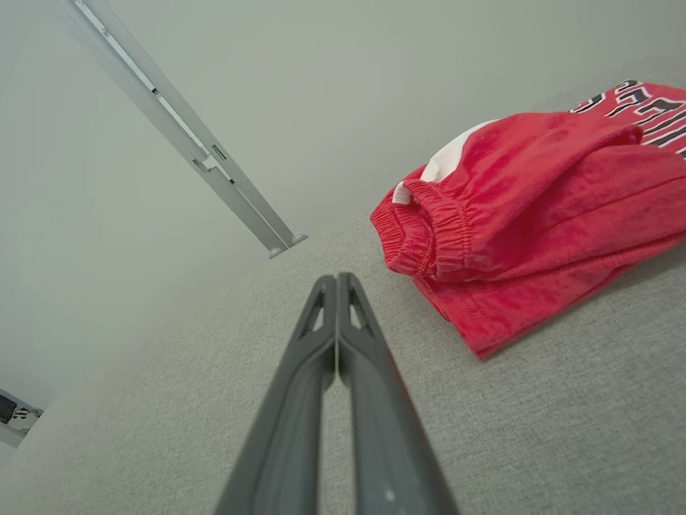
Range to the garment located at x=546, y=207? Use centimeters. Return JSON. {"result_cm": 19.3}
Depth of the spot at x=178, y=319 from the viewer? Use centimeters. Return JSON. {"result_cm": 51.1}
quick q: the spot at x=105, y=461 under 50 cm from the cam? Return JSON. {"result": true}
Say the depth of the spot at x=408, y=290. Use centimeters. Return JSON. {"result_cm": 27.7}
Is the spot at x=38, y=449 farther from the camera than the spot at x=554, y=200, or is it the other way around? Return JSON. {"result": "spot at x=38, y=449"}
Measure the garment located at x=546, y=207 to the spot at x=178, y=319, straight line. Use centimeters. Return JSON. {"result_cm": 49.0}
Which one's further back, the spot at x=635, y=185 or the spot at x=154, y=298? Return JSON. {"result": "spot at x=154, y=298"}
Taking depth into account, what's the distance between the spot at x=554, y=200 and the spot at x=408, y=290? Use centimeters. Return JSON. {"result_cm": 12.0}
